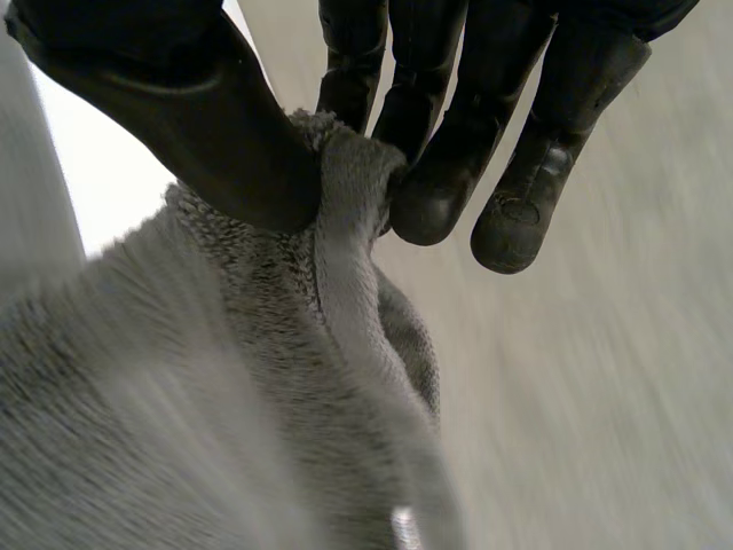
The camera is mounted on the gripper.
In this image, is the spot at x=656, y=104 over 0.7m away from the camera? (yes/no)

No

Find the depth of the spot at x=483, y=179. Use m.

0.582m

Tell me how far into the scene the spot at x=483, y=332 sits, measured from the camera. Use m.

0.582m

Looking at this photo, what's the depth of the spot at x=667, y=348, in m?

0.506m

